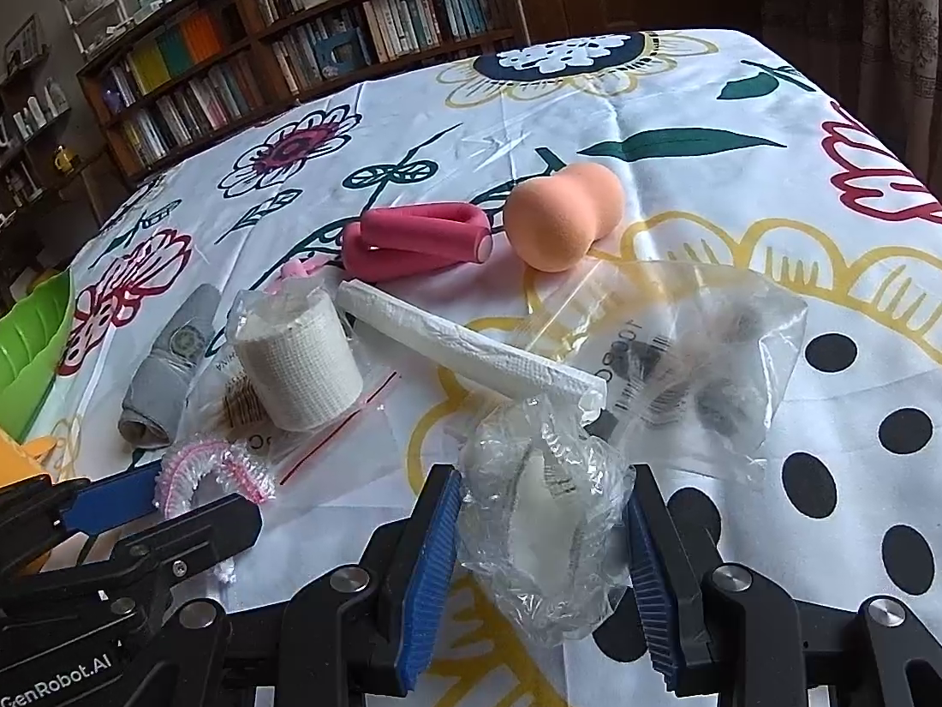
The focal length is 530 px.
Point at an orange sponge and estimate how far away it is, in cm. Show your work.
Pixel: (563, 218)
Opposite edges: (551, 175), (581, 260)
Apparent span = √((581 − 551)² + (260 − 175)²) = 90 px
True span ≈ 3.5 cm
Depth = focal length × true span / apparent span = 530 × 3.5 / 90 = 20.6 cm
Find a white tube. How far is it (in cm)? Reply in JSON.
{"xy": [465, 351], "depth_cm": 17.5}
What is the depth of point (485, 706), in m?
0.109
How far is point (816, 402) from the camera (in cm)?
14.8
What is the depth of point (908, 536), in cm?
11.2
